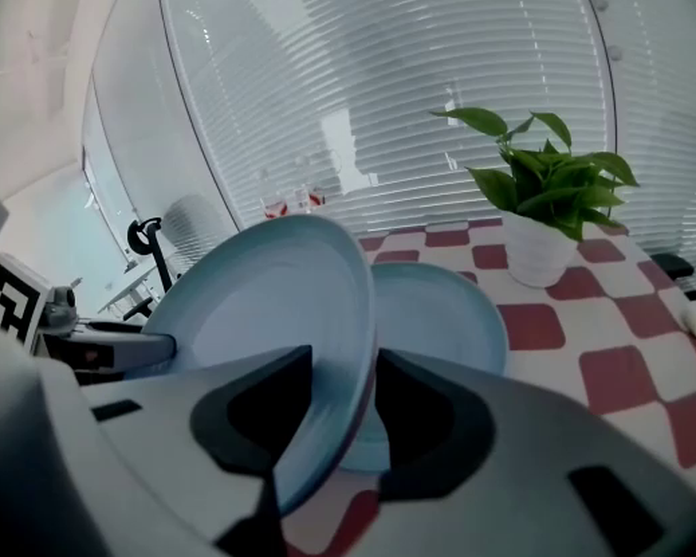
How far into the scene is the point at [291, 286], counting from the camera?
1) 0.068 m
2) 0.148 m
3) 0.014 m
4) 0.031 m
2)
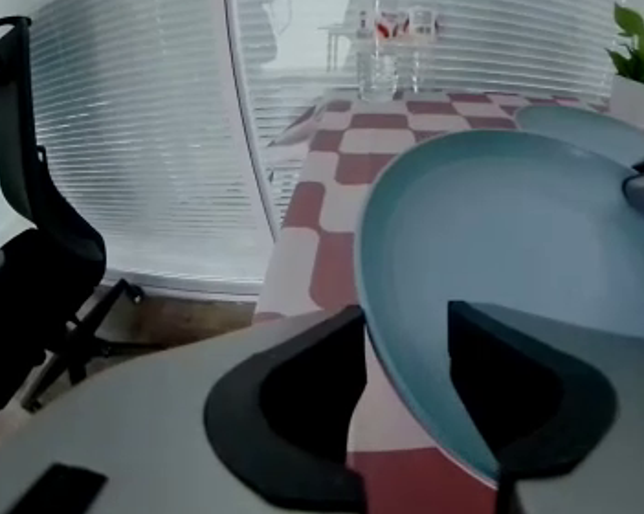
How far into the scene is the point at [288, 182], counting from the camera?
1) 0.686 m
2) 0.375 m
1)
